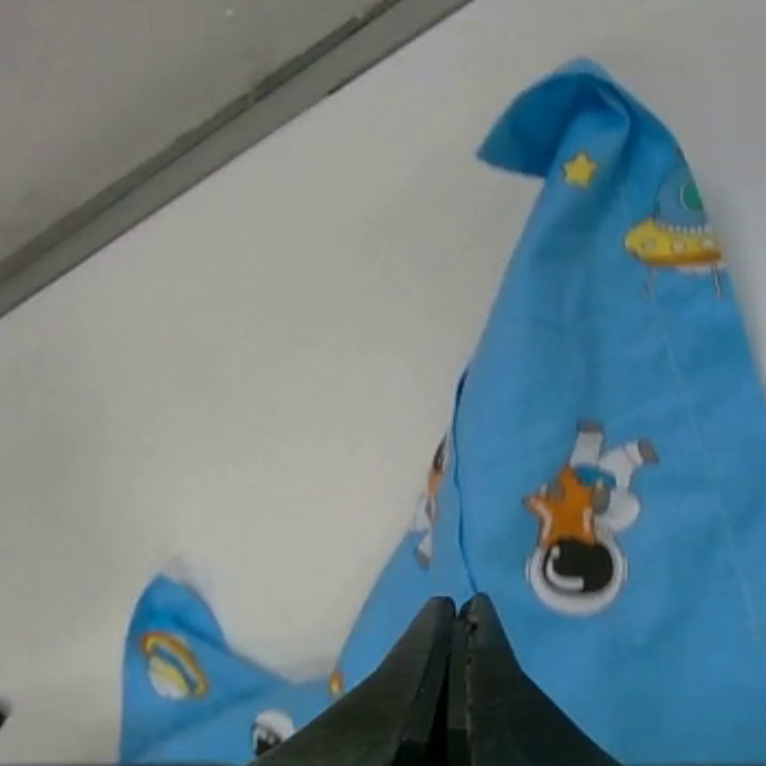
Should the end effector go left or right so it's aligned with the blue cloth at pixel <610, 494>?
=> Going by the photo, right.
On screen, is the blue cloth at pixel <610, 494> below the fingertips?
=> No.
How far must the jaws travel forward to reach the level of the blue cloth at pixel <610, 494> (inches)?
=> Something like 6.2 in.
